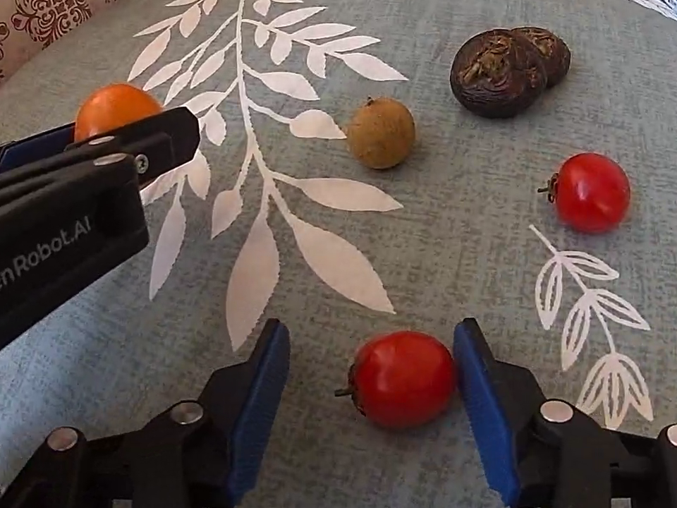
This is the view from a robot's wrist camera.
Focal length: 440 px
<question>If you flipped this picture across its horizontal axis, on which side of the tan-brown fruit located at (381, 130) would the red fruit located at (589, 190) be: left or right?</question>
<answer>right</answer>
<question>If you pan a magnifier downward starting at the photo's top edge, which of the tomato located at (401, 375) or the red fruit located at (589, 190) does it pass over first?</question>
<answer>the red fruit</answer>
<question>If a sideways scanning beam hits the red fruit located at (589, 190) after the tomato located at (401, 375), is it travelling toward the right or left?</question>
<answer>right</answer>
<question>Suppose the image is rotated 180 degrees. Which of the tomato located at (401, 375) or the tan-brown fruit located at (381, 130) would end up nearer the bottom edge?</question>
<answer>the tan-brown fruit</answer>
